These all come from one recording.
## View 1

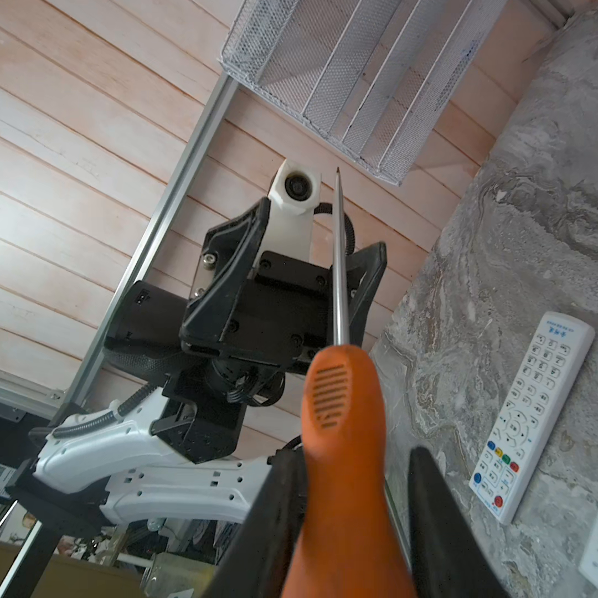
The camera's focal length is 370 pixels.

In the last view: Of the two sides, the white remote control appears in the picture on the right.
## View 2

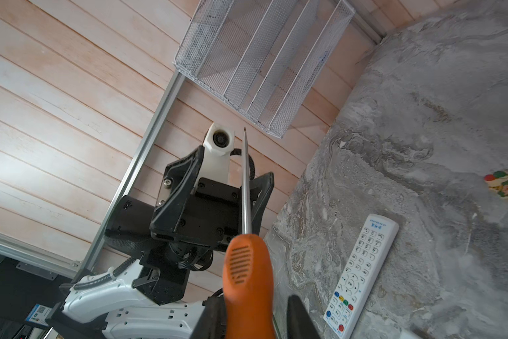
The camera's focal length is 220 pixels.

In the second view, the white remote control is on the right.
